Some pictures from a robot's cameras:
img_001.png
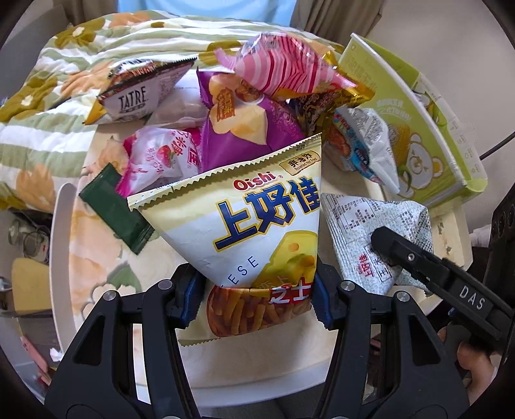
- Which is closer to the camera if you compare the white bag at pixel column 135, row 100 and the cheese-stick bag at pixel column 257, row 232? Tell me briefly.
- Closer: the cheese-stick bag
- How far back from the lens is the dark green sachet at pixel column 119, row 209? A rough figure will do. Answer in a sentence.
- I'd estimate 17 centimetres.
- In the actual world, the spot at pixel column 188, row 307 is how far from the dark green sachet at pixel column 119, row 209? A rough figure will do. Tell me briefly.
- 16 centimetres or so.
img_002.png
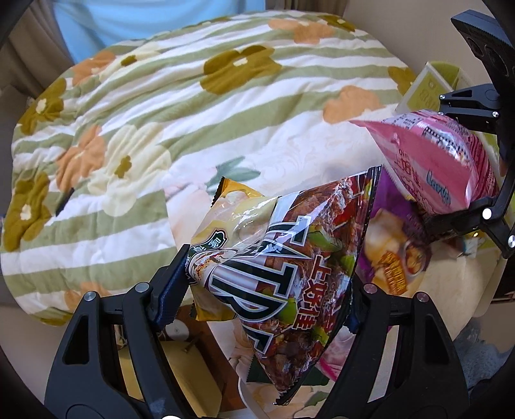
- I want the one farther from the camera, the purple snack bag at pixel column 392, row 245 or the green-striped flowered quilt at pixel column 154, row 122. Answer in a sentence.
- The farther one is the green-striped flowered quilt.
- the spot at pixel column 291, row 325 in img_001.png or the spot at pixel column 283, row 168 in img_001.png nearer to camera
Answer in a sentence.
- It looks like the spot at pixel column 283, row 168 in img_001.png is nearer.
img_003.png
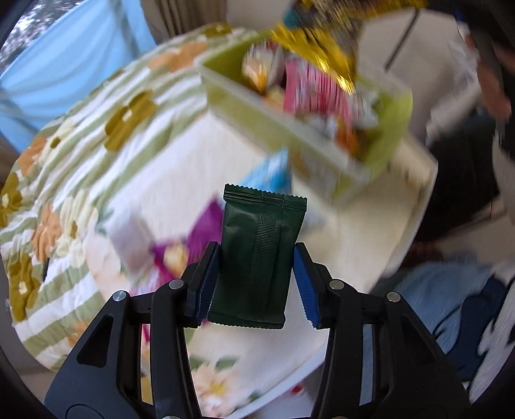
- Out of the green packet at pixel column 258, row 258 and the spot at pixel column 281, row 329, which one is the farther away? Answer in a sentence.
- That would be the spot at pixel column 281, row 329.
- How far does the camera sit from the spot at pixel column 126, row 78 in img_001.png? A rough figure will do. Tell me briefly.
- 14 centimetres.
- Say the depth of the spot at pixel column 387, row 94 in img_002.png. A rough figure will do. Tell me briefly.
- 54 centimetres, roughly.
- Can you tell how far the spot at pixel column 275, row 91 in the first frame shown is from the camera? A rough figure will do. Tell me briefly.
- Around 15 centimetres.
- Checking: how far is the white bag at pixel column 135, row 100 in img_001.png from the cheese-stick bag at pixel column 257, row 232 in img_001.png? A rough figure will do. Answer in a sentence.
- My estimate is 20 centimetres.
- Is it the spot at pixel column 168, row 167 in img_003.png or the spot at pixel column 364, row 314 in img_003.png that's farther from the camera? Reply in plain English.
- Looks like the spot at pixel column 168, row 167 in img_003.png.
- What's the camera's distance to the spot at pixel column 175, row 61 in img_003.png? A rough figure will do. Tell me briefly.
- Maybe 70 centimetres.
